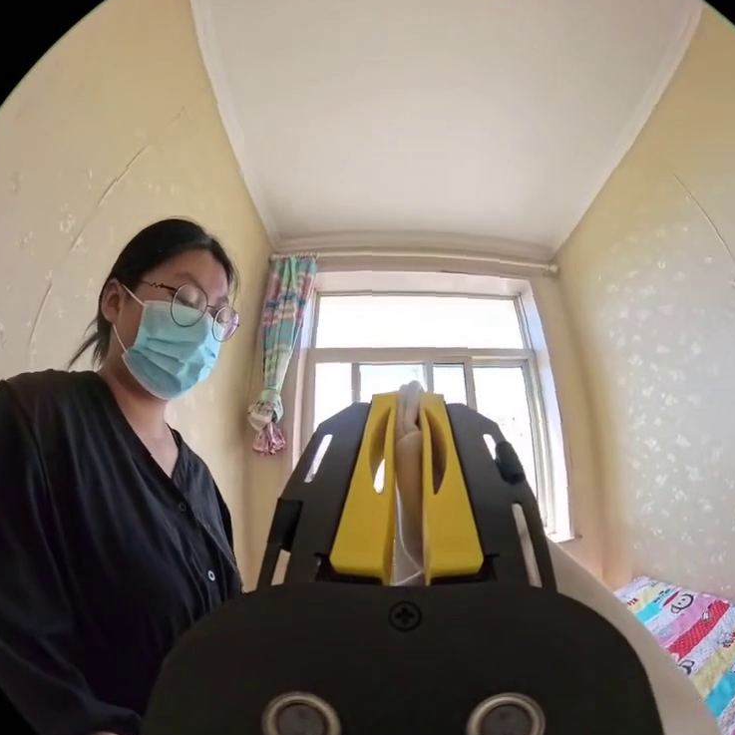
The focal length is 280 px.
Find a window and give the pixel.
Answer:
(423, 351)

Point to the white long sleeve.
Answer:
(411, 482)

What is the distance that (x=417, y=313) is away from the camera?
238.9 centimetres

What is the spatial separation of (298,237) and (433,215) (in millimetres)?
1172

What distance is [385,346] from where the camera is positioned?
7.532 feet

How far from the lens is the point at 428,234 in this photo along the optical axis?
7.250 feet

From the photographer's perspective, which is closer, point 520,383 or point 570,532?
point 570,532

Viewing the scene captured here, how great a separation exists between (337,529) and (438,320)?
7.878ft

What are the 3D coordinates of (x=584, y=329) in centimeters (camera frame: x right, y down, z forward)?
(169.3, -34.9, 175.6)

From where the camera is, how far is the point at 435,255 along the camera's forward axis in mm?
2174

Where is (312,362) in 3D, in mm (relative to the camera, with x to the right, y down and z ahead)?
(-435, -43, 2186)

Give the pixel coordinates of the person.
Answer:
(74,530)

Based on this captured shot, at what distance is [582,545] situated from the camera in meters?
1.249

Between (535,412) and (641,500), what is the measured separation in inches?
41.57

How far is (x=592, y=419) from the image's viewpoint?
160.4 cm

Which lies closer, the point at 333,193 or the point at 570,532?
the point at 570,532

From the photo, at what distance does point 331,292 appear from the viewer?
2.542 meters

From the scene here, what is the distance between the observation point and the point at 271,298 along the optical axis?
2.207 meters

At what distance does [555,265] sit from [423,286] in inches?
48.78
